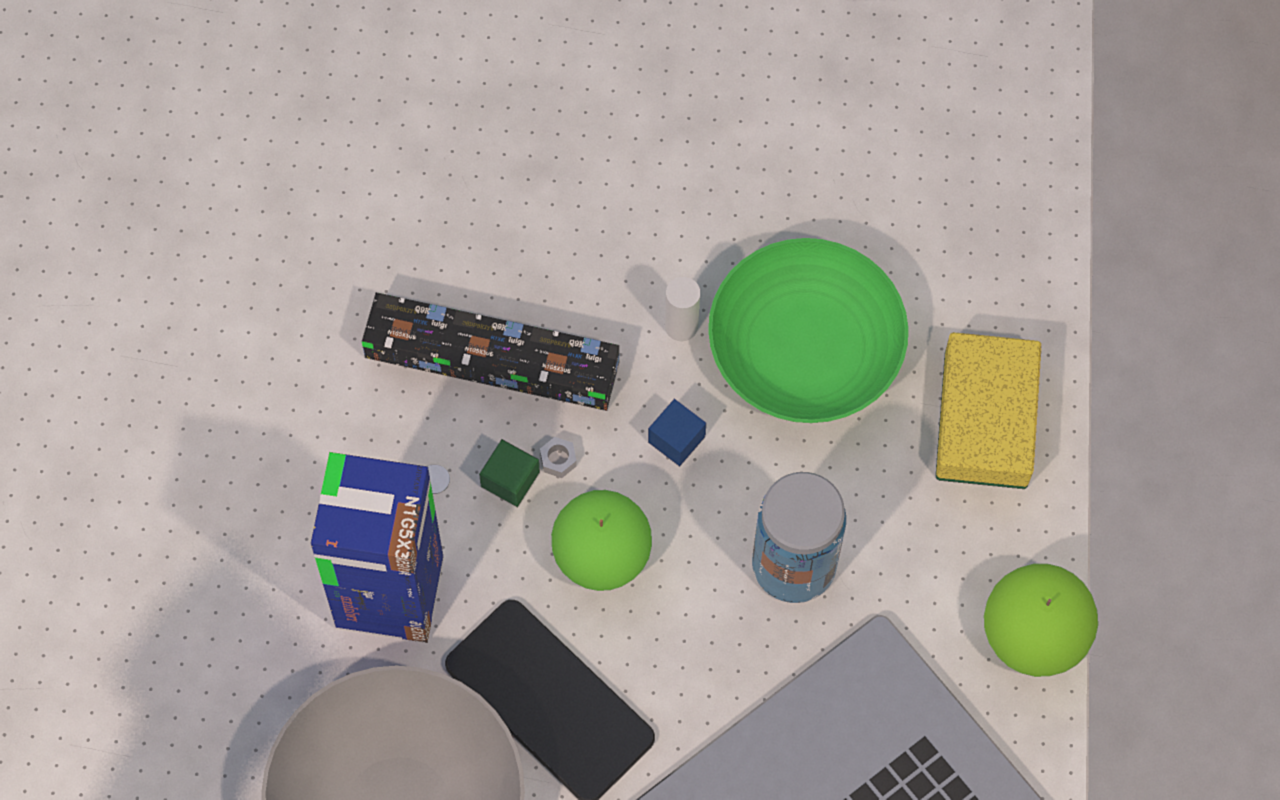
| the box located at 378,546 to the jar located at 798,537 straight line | 0.31 m |
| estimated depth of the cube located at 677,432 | 2.30 m |
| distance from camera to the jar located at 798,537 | 2.17 m |
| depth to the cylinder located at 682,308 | 2.30 m |
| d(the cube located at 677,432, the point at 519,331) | 0.15 m |
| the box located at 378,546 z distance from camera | 2.09 m |
